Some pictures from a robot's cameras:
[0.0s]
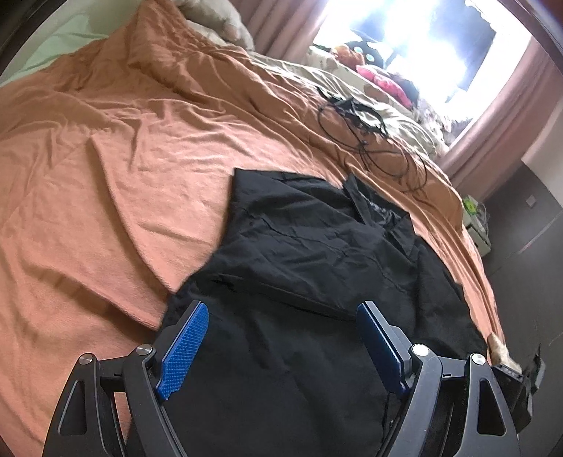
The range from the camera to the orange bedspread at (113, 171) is 21.8 cm.
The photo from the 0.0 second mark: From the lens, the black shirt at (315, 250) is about 25.2 cm away.
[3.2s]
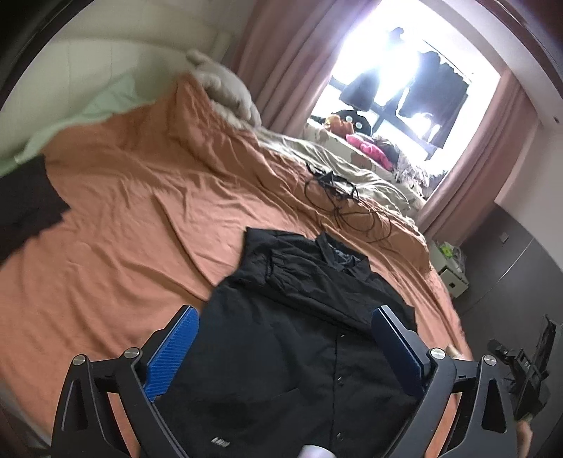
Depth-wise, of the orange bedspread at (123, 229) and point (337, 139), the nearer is the orange bedspread at (123, 229).
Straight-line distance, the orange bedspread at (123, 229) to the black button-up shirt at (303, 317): 38.0 cm.
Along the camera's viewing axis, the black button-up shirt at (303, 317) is 37.6 cm out.
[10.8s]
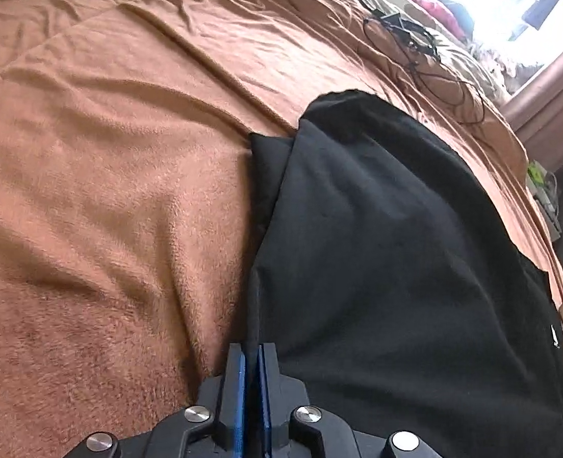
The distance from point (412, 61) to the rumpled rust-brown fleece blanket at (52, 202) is 74.8 cm.
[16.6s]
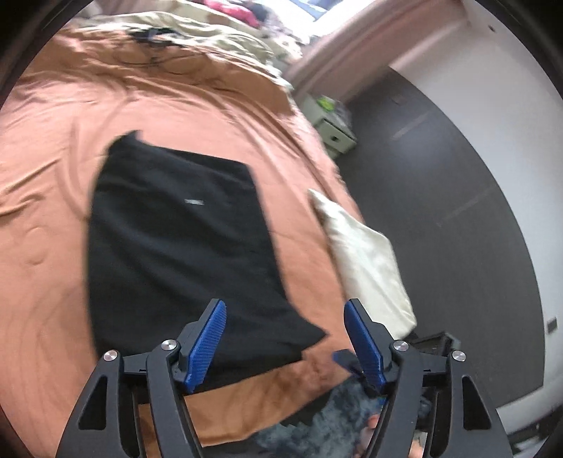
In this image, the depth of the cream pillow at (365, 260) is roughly 48.3 cm.
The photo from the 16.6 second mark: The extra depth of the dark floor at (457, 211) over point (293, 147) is 38.0 cm.
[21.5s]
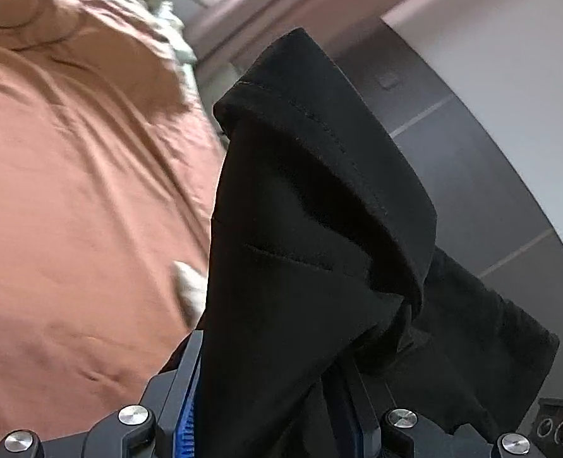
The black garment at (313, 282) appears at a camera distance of 8.8 cm.
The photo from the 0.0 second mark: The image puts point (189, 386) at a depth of 11.7 cm.
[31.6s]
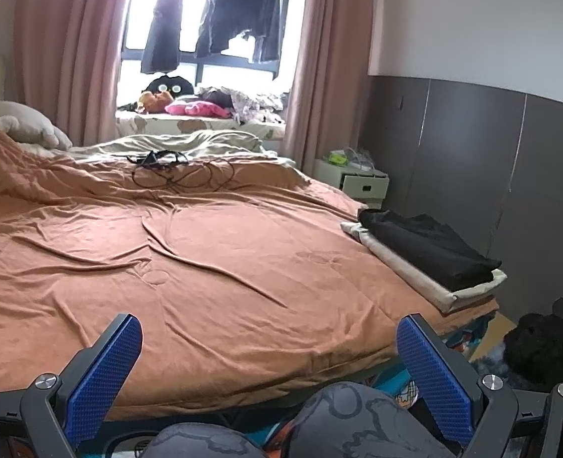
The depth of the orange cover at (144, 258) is 60.3 cm.
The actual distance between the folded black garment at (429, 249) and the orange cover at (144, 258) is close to 61.9 cm.
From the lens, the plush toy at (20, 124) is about 84.8 cm away.
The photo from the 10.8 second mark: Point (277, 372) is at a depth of 9.3 cm.
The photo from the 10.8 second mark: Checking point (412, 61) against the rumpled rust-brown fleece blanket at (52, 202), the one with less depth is the rumpled rust-brown fleece blanket at (52, 202).
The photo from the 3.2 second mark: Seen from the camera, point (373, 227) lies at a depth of 77.1 cm.
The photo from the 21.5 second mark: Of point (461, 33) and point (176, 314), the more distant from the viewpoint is point (461, 33).
